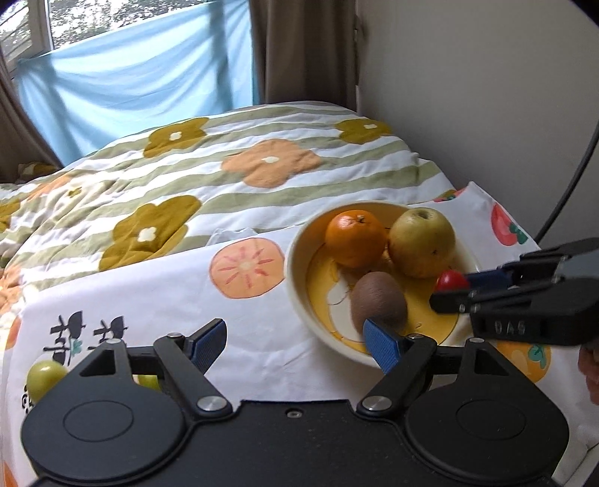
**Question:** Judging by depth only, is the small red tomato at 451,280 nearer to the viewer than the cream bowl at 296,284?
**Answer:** Yes

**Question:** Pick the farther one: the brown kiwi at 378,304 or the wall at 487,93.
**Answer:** Between the brown kiwi at 378,304 and the wall at 487,93, the greater distance from the camera belongs to the wall.

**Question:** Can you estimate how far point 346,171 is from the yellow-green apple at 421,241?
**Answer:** The straight-line distance between the yellow-green apple at 421,241 and point 346,171 is 570 mm.

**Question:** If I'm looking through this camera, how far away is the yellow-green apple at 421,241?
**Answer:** Seen from the camera, the yellow-green apple at 421,241 lies at a depth of 237 mm.

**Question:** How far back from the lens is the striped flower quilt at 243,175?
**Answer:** The striped flower quilt at 243,175 sits 740 mm from the camera.

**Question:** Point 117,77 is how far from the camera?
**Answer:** From where the picture was taken, point 117,77 is about 968 mm away.

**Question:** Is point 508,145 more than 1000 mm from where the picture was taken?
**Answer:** No

